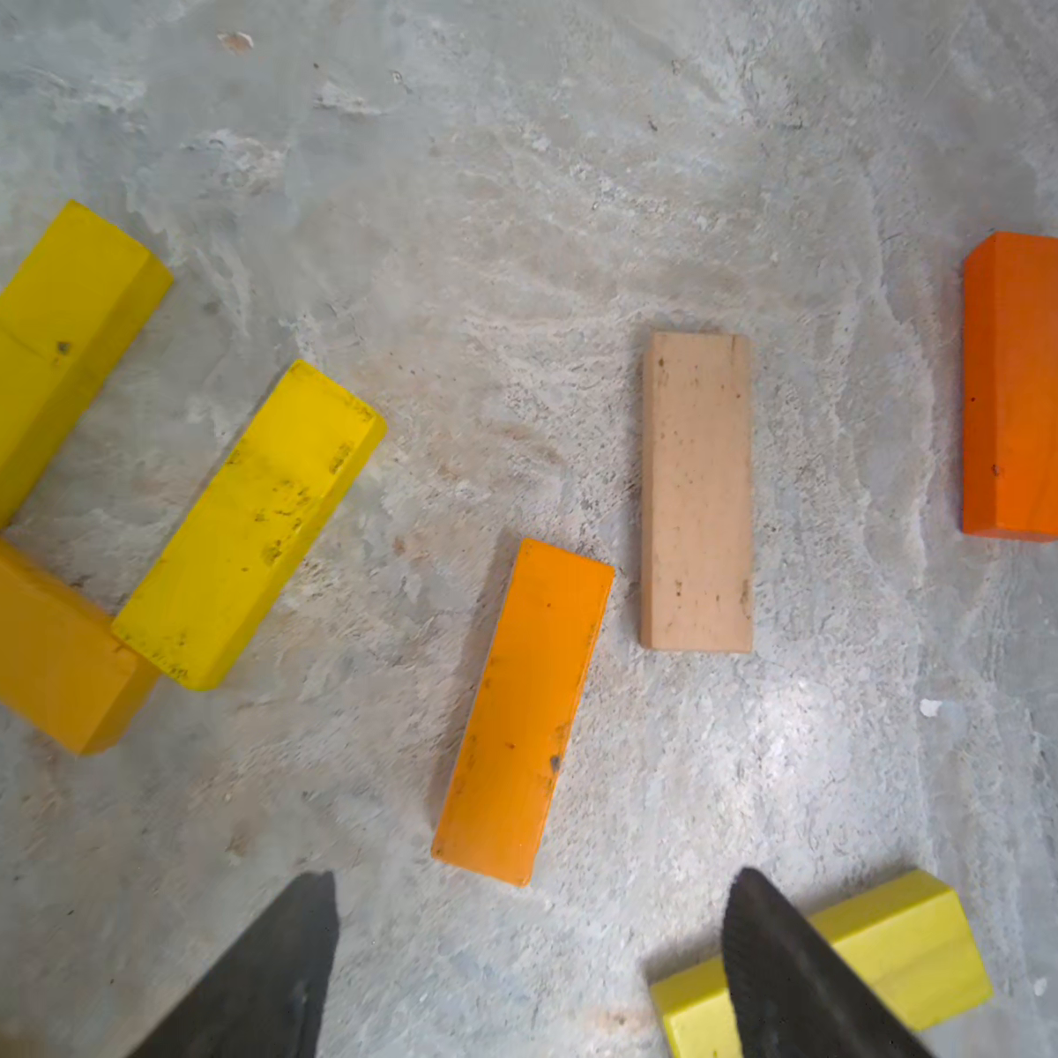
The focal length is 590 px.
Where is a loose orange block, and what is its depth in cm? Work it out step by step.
Pixel: (525, 715)
Edges: (476, 698), (571, 726)
Apparent size = sqrt((571 - 476)^2 + (726 - 698)^2) = 99 px
True size ≈ 2.7 cm
Depth = focal length * true size / apparent size = 590 * 2.7 / 99 = 16.1 cm
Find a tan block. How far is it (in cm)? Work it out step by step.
Pixel: (698, 495)
Edges: (696, 650), (698, 332)
Apparent size = sqrt((698 - 696)^2 + (650 - 332)^2) = 318 px
True size ≈ 8.7 cm
Depth = focal length * true size / apparent size = 590 * 8.7 / 318 = 16.1 cm
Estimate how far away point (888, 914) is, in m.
0.165
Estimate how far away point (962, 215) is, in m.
0.199
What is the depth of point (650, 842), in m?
0.173
